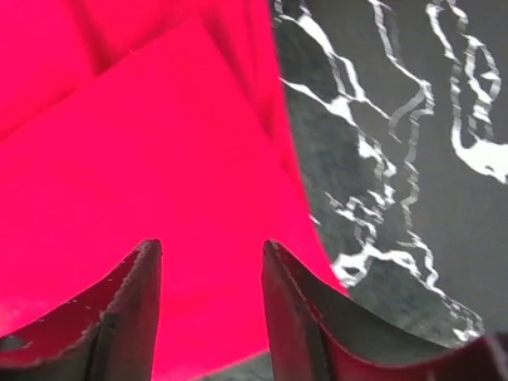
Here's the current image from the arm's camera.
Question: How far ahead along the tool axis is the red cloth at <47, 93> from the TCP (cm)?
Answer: 6.1 cm

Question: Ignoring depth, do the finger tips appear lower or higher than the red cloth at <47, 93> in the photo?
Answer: lower

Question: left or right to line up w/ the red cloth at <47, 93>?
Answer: left

